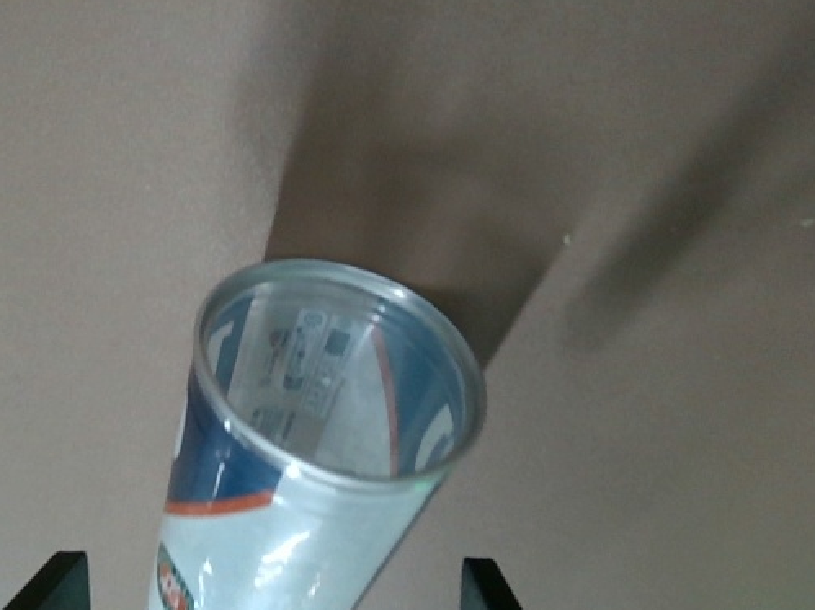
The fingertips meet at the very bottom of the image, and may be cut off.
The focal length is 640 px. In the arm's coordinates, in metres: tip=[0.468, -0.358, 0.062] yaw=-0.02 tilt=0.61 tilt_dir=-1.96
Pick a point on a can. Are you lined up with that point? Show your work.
Can: at (334, 408)
Going straight down, the gripper lands at: (276, 591)
Error right in the picture: about 0.001 m
Error up in the picture: about 0.003 m
Picture right, in the arm's axes = (cos(yaw), sin(yaw)) = (cos(-0.02), sin(-0.02)) = (1.000, -0.020)
Picture up, in the arm's axes = (-sin(yaw), cos(yaw)) = (0.020, 1.000)
Move = error right * picture right + error up * picture up = 0.001 * (1.000, -0.020) + 0.003 * (0.020, 1.000) = (0.001, 0.003) m
Target = tip + move = (0.468, -0.358) + (0.001, 0.003) = (0.469, -0.355) m
Distance to move = sqrt(0.001^2 + 0.003^2) = 0.003 m
Lined up (within 0.02 m)? 0.003 < 0.02, so yes
